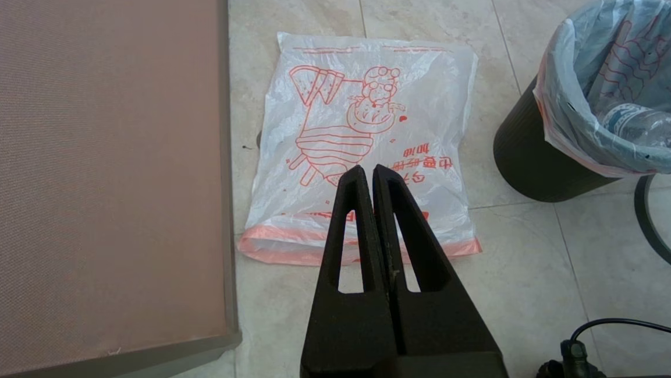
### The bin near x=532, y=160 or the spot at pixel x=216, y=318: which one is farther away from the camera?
bin near x=532, y=160

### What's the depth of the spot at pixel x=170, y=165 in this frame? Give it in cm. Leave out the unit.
46.0

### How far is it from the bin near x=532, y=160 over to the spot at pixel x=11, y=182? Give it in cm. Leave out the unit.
66.5

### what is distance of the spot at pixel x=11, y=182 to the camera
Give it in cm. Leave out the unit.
24.2

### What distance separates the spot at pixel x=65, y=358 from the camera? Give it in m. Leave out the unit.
0.270

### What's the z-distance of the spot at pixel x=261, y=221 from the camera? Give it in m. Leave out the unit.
0.604

